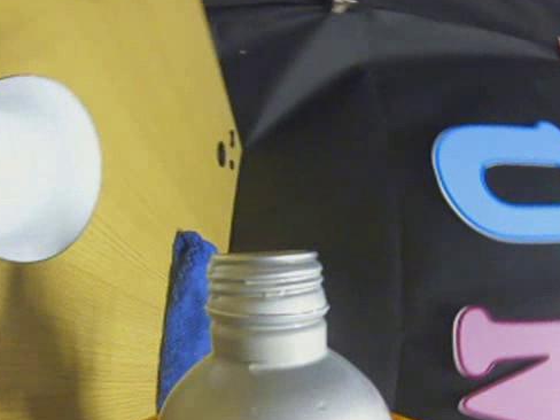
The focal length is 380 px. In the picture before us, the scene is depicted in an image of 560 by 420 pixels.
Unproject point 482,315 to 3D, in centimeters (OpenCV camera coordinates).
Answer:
(28.9, 14.9, 45.9)

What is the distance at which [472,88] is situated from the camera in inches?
28.95

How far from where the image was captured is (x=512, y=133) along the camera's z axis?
652mm

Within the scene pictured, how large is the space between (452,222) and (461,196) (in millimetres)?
60

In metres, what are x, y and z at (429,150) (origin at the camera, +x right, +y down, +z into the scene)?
(0.281, -0.142, 0.682)

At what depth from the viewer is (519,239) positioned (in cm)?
51.7

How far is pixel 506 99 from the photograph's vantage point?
705 mm

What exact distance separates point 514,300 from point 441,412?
21.3 centimetres

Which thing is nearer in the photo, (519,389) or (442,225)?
(519,389)

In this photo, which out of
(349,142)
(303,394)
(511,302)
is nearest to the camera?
(303,394)

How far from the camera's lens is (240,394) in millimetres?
80

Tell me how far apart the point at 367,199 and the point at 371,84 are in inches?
12.99

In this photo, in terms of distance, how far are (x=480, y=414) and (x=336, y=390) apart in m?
0.440

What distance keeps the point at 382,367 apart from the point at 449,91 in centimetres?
66.5

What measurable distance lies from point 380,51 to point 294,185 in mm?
433

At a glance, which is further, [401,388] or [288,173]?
[288,173]

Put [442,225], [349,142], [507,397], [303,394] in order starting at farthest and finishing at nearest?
[349,142]
[442,225]
[507,397]
[303,394]

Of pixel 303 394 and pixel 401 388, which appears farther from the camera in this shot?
pixel 401 388

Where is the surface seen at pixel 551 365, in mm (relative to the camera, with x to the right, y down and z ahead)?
(377, 205, 374)

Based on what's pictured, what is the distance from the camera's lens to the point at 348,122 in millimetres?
728

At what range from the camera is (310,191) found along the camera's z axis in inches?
28.00

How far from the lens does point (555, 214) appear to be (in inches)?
20.65

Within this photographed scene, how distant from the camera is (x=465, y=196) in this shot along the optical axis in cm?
59.4
